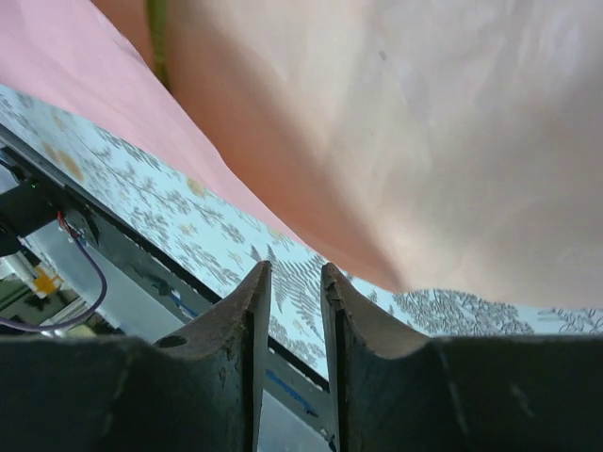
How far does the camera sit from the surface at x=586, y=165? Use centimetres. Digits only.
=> 11.4
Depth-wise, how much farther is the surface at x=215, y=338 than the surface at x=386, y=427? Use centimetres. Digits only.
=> 2.0
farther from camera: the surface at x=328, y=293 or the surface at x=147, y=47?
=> surface at x=147, y=47
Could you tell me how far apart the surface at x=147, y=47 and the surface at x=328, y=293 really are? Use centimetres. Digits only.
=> 18.0
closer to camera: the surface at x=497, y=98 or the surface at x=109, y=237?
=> surface at x=497, y=98
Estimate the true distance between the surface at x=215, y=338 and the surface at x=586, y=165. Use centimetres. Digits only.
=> 12.1
